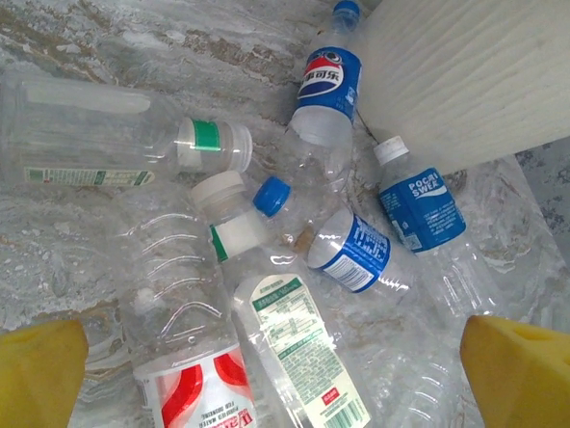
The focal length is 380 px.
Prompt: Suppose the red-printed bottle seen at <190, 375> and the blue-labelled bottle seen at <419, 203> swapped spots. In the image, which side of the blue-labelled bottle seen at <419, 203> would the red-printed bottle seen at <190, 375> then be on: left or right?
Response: Right

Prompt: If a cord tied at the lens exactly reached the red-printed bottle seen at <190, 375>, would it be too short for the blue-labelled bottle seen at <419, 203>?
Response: Yes

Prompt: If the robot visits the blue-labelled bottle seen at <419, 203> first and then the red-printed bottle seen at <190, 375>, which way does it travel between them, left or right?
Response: Left

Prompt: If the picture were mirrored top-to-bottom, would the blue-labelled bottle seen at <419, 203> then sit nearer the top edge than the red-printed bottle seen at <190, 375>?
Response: No

